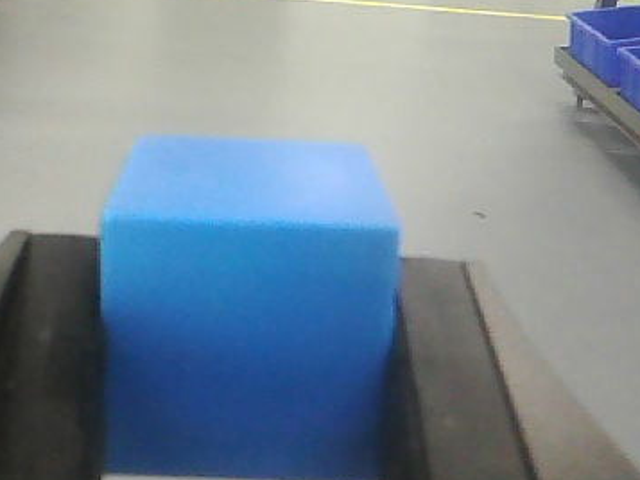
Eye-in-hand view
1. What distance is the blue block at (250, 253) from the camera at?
0.09 metres
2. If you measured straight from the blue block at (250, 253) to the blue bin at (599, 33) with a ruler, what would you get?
2.93 metres
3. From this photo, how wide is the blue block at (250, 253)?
0.03 metres
